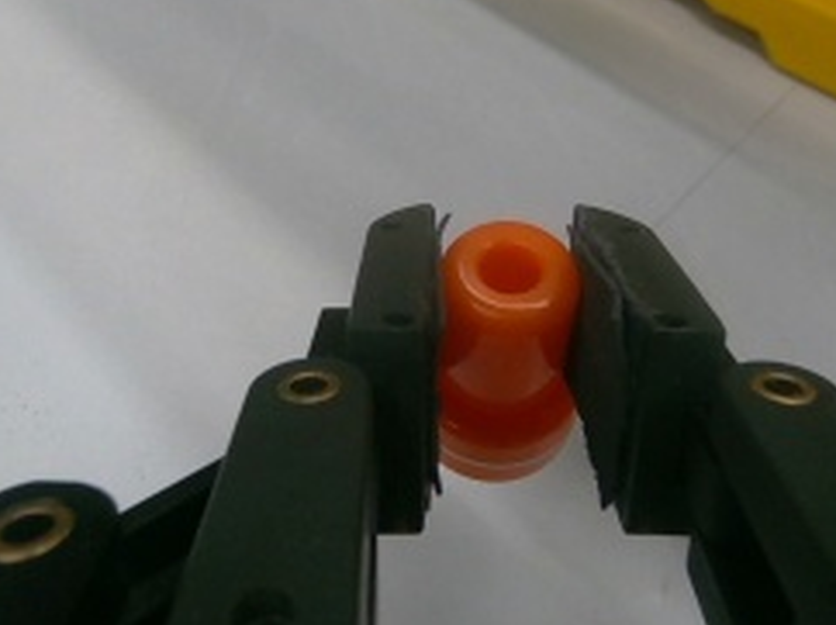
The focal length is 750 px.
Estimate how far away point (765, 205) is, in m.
0.20
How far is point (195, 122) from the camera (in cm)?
21.1
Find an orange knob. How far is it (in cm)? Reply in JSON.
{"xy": [509, 277], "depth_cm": 9.8}
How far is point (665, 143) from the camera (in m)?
0.21
